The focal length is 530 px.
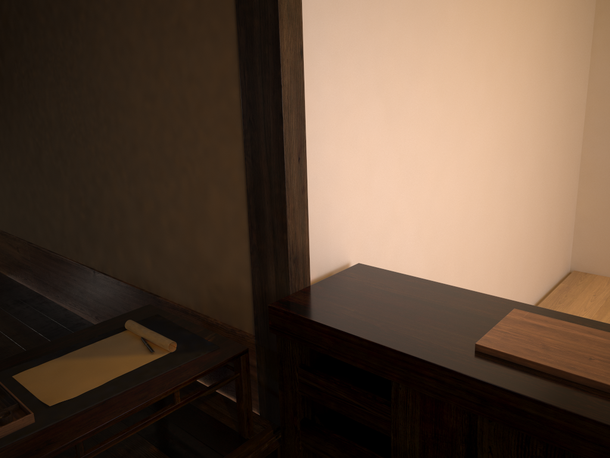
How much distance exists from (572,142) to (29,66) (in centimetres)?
376

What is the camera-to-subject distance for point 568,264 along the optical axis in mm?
4503

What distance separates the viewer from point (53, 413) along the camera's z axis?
1461 millimetres

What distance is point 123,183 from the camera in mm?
2326

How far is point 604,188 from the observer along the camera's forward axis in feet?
14.0

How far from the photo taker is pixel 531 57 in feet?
10.4

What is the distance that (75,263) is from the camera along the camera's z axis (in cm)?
280

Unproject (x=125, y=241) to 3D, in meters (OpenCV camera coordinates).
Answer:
(-0.82, 0.13, 2.42)

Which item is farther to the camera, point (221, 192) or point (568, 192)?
point (568, 192)

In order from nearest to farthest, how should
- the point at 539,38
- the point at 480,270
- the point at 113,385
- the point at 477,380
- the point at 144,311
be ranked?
1. the point at 477,380
2. the point at 113,385
3. the point at 144,311
4. the point at 480,270
5. the point at 539,38

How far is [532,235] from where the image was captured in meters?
3.66

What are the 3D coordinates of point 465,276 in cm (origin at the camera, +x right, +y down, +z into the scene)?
(88, 34, 289)

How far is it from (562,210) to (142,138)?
333 cm

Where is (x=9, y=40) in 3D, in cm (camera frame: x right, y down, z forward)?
(-157, -92, 281)

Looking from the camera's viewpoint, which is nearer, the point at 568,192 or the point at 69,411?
the point at 69,411

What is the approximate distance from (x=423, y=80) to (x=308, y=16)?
0.77 m

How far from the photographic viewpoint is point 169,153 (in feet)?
6.72

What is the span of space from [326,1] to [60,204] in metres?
1.86

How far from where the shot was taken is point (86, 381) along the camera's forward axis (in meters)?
1.61

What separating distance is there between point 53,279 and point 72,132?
97cm

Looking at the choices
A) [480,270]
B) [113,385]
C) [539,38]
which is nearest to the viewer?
[113,385]

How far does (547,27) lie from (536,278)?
5.73 feet

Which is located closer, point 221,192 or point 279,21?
point 279,21
